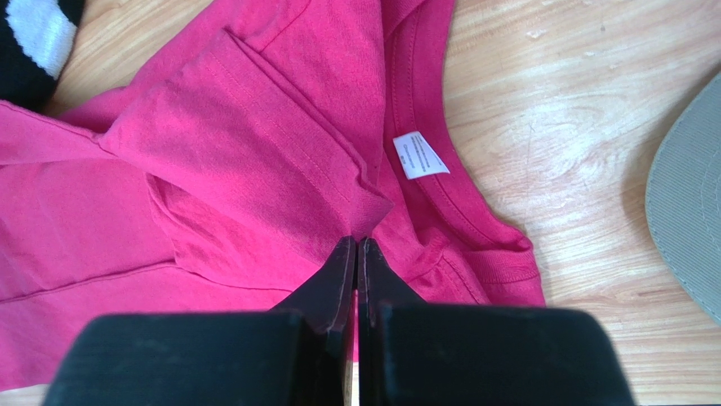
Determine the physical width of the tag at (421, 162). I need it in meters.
0.019 meters
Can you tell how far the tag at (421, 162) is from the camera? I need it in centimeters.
20.5 centimeters
